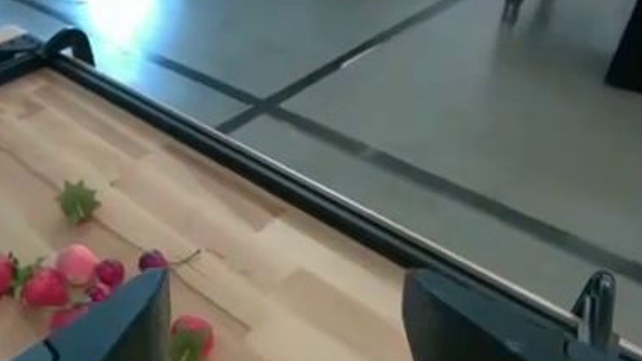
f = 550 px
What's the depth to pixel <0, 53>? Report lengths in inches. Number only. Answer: 28.4
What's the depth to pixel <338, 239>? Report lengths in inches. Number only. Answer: 19.2
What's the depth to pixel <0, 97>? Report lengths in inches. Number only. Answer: 26.0
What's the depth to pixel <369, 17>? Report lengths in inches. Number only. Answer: 123.7
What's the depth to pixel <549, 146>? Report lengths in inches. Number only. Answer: 86.1
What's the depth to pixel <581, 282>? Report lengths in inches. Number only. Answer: 65.2
